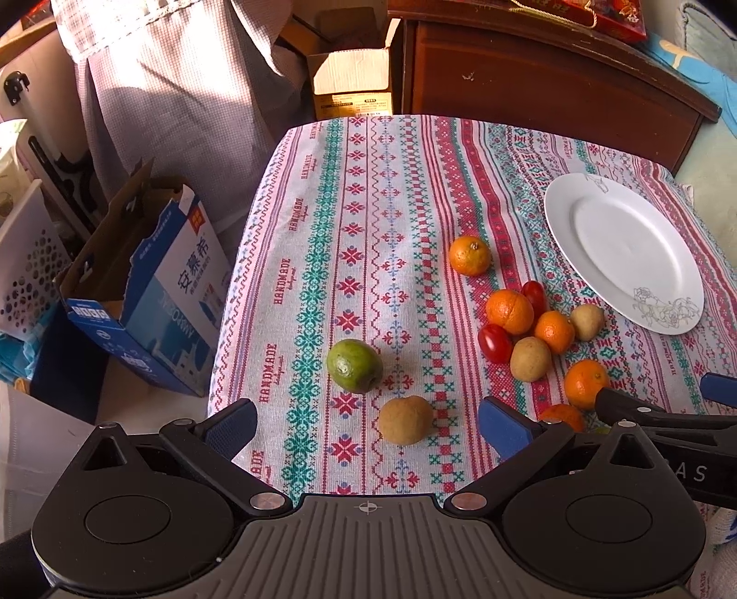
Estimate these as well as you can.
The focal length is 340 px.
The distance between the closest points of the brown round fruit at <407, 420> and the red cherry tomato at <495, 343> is 57 mm.
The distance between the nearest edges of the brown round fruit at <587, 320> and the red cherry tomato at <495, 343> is 54 mm.
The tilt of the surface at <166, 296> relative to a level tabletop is 89°.
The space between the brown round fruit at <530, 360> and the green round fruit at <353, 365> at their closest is 82 mm.
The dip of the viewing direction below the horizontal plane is 56°.
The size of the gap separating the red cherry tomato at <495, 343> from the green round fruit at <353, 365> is 67 mm.
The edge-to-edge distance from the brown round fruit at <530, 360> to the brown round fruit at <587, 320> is 40 mm.
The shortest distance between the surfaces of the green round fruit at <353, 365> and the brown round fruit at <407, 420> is 14 mm.
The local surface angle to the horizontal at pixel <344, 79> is 82°.
